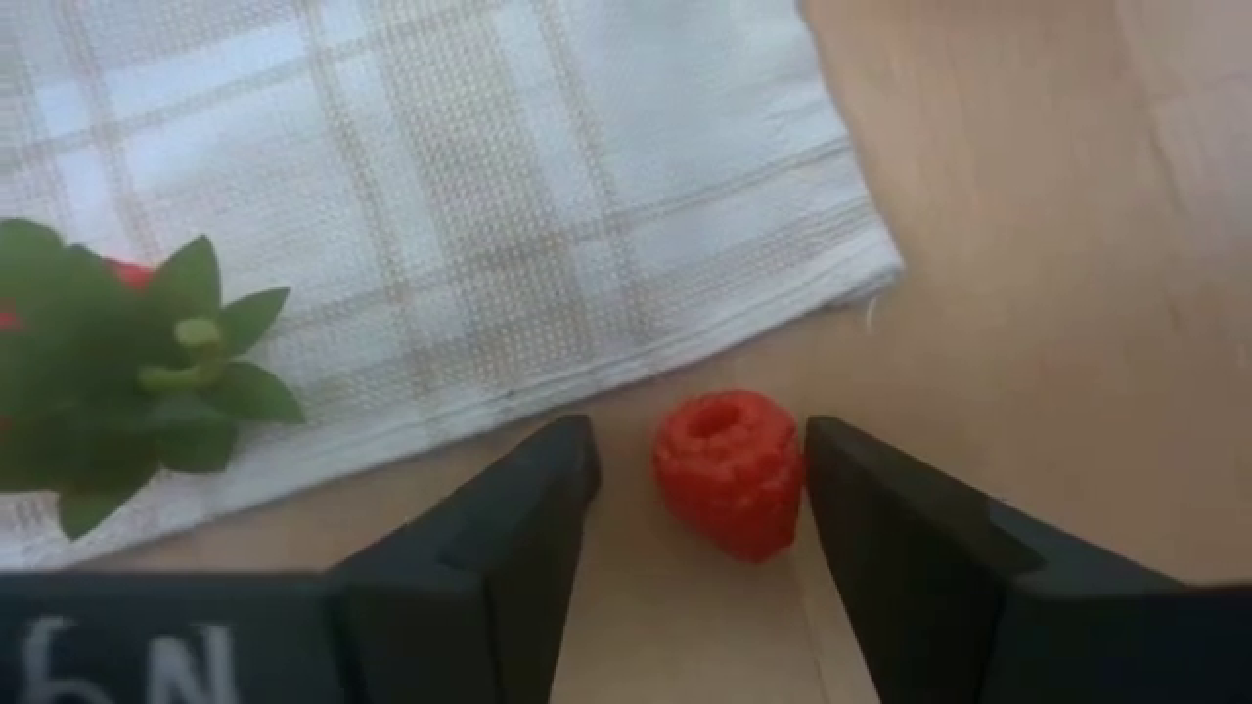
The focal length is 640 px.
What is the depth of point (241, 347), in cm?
9.4
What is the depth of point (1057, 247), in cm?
11.7
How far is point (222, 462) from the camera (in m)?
0.098
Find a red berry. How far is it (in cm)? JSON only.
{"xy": [728, 462], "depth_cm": 9.5}
